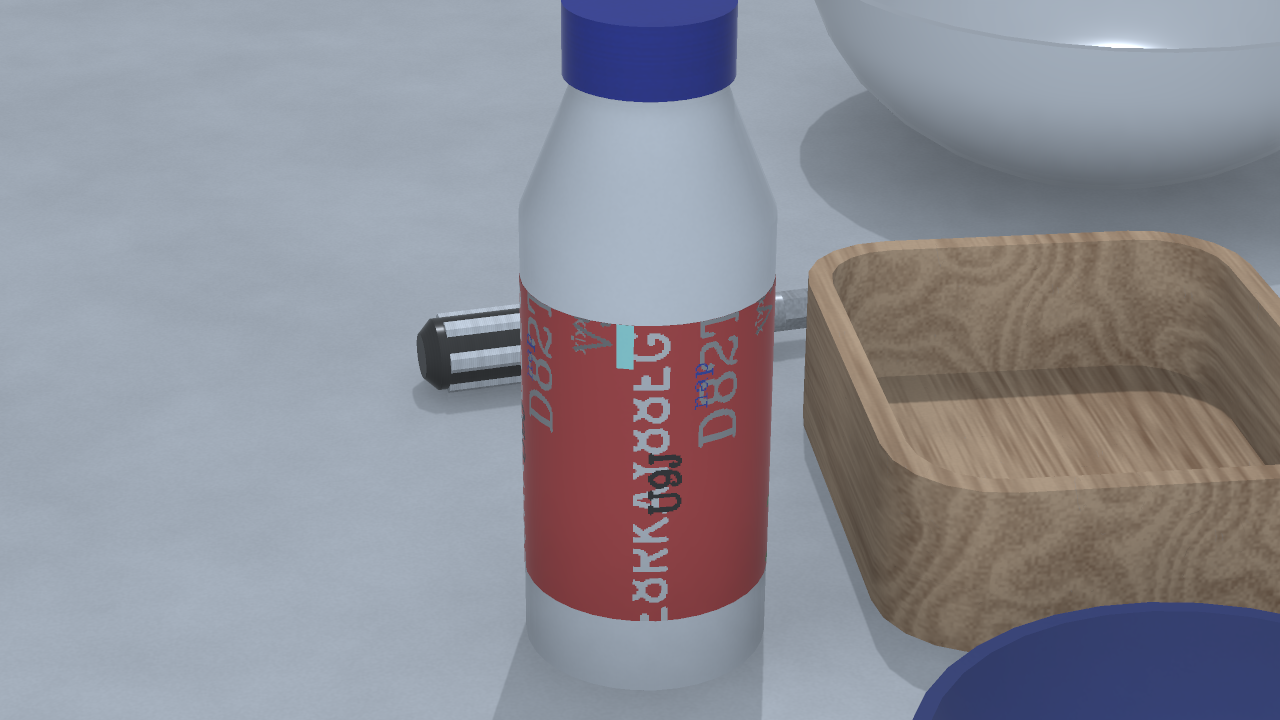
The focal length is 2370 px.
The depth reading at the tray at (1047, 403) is 53 centimetres.
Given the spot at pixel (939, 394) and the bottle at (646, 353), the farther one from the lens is the spot at pixel (939, 394).
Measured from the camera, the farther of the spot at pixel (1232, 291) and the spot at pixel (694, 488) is the spot at pixel (1232, 291).
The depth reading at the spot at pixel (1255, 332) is 51 centimetres.
